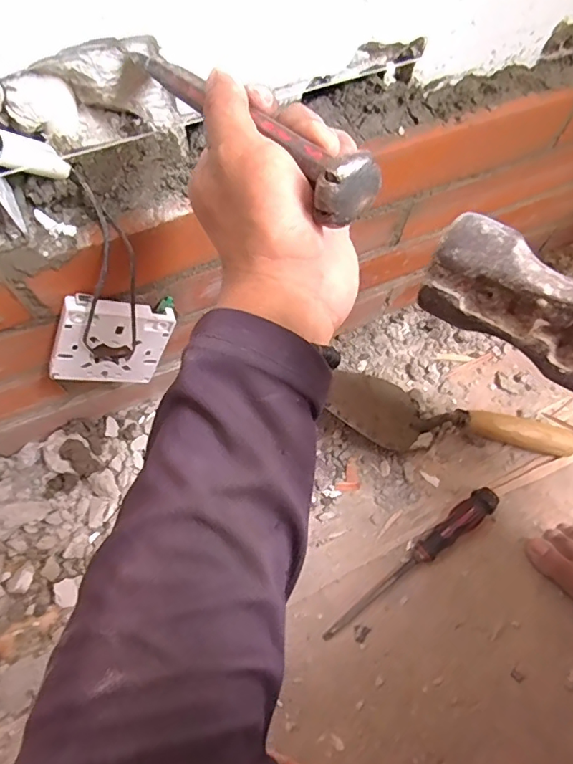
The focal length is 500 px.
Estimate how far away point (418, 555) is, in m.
0.490
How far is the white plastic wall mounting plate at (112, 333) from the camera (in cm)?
42.2
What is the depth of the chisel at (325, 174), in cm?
23.5
